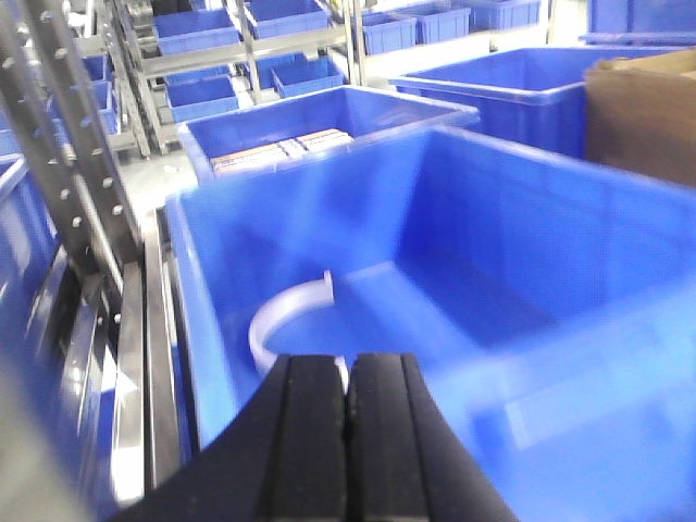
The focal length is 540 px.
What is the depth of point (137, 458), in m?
0.439
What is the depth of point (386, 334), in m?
0.541
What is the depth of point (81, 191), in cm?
82.3
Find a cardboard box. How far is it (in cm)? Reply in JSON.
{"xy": [642, 98], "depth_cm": 62.3}
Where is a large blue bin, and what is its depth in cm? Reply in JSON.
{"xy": [359, 111], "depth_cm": 101.6}
